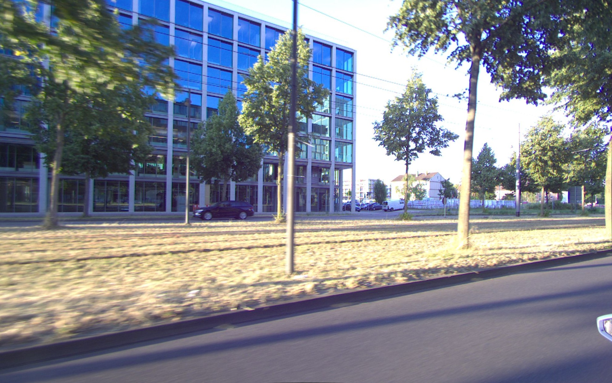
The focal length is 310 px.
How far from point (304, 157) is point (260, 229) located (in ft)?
111

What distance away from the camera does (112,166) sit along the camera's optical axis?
25.0 m

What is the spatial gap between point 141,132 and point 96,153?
13.9 metres

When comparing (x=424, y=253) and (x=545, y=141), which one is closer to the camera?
(x=424, y=253)

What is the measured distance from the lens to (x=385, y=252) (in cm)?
752

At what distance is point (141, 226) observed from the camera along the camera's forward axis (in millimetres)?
13288

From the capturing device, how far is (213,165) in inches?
1155

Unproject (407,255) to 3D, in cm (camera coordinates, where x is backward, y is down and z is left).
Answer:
(-687, 129, -217)

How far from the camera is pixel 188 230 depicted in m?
11.8

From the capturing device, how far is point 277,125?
18.5 m

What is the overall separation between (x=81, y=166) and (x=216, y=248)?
66.7 ft

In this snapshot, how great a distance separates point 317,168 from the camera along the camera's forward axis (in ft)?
166

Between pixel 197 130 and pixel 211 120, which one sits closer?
pixel 211 120

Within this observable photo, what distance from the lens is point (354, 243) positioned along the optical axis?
909 centimetres

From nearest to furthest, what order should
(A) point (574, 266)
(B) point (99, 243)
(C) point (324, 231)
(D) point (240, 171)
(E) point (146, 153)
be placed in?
(A) point (574, 266), (B) point (99, 243), (C) point (324, 231), (E) point (146, 153), (D) point (240, 171)

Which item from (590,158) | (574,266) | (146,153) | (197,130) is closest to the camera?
(574,266)

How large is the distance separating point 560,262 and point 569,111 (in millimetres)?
9375

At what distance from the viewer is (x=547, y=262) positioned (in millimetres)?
7298

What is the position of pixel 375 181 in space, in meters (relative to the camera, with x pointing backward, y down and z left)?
(-71.73, -2.73, -15.44)

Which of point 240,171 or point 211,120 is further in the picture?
point 240,171

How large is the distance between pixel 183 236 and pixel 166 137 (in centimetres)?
2992

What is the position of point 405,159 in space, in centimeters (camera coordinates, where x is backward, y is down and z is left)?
(-2289, -241, -708)

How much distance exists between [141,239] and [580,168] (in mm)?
47368
